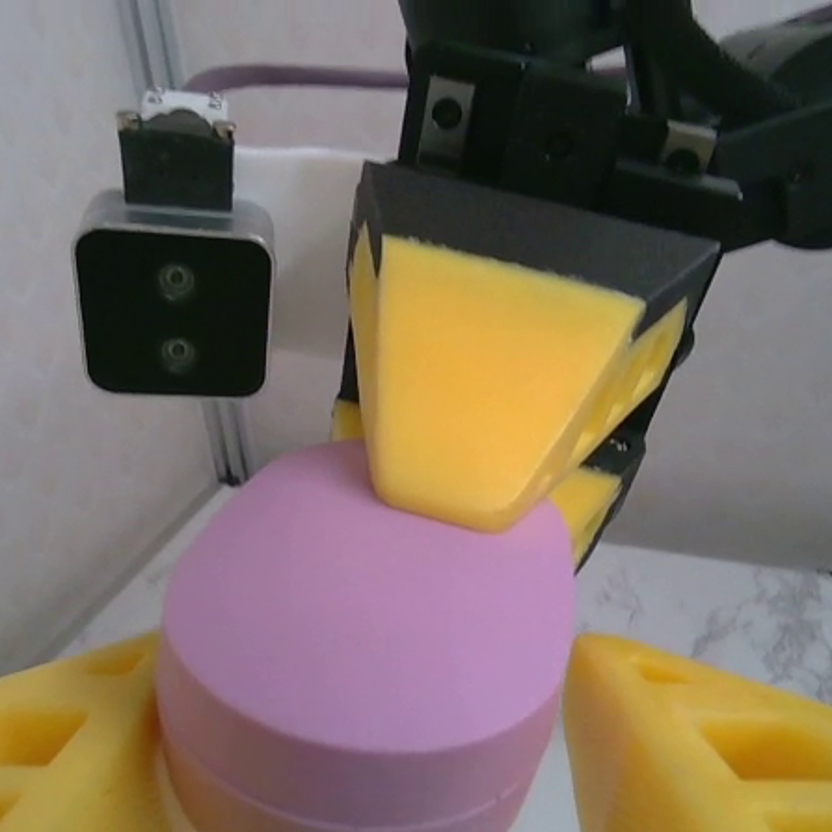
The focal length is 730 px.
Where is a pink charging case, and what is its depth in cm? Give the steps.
Position in the image: (362, 659)
Edge pixels: (163, 616), (547, 742)
Size in pixels = √((547 - 163)² + (742 - 616)²) = 404 px
Physical size ≈ 3.6 cm
Distance from the camera = focal length × physical size / size in pixels = 730 × 3.6 / 404 = 6.5 cm
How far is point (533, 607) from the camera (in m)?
0.070
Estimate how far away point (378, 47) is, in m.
0.622
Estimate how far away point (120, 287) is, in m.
0.152
